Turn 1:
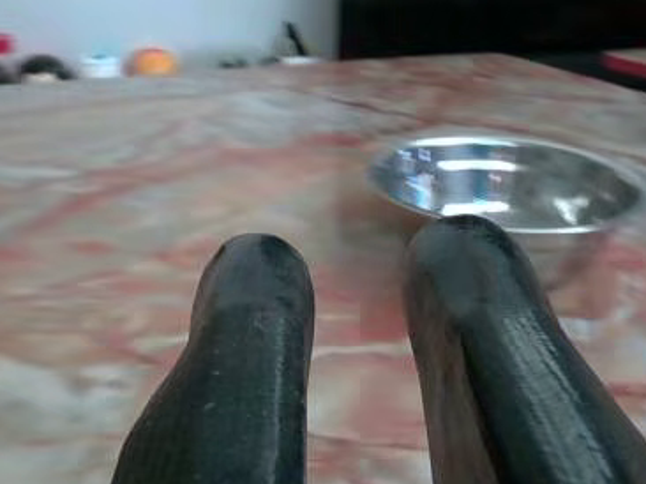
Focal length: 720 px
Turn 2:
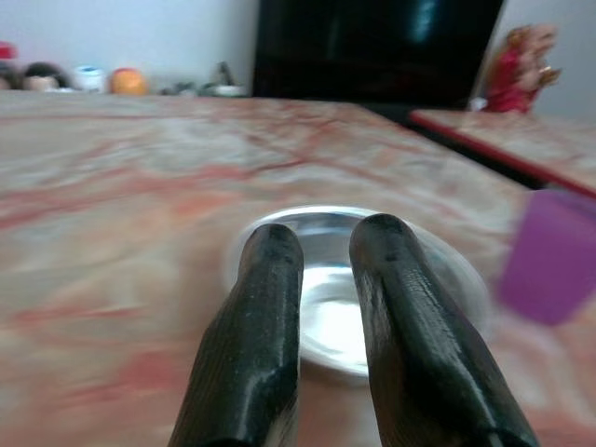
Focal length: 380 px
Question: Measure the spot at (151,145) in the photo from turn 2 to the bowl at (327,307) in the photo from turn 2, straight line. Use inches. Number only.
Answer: 13.2

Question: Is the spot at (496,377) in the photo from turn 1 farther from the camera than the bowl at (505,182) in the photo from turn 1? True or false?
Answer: False

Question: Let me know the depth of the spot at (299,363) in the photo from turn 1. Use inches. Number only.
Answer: 2.9

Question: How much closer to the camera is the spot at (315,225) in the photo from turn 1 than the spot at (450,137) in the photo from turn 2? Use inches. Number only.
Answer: 17.0

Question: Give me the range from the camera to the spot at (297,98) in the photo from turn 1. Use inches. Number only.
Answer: 30.1

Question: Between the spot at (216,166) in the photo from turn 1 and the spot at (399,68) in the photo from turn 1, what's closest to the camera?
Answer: spot at (216,166) in the photo from turn 1

